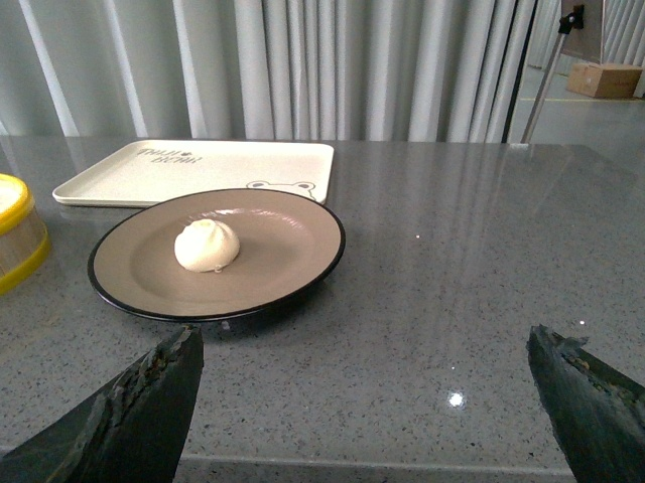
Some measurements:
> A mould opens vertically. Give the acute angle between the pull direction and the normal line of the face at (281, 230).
22°
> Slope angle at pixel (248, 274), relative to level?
2°
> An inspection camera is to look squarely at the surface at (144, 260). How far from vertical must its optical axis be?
29°
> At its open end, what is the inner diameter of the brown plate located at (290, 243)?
20.2 cm
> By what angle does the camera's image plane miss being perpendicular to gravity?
61°
